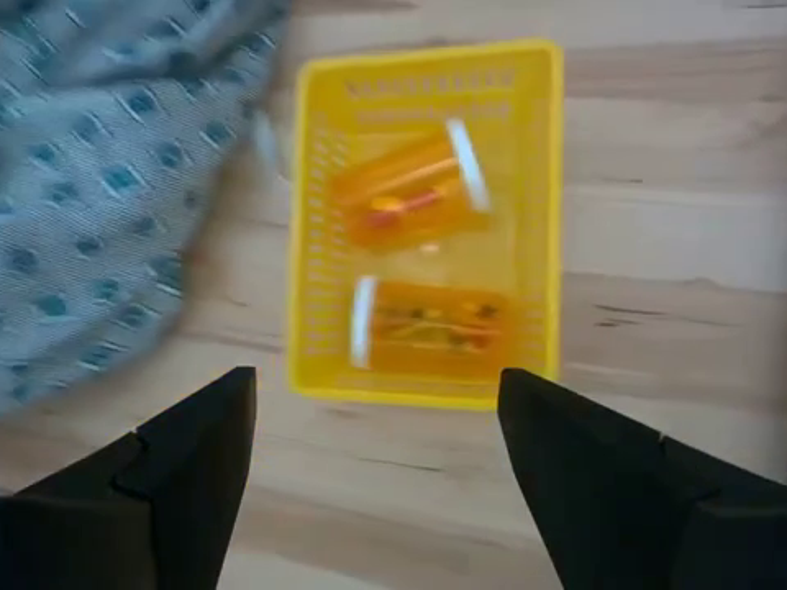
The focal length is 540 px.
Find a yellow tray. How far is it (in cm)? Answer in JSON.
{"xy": [377, 99], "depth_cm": 25.9}
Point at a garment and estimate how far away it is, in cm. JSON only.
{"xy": [23, 125], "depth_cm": 25.7}
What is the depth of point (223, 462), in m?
0.082
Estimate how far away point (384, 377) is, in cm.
25.2
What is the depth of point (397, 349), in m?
0.262
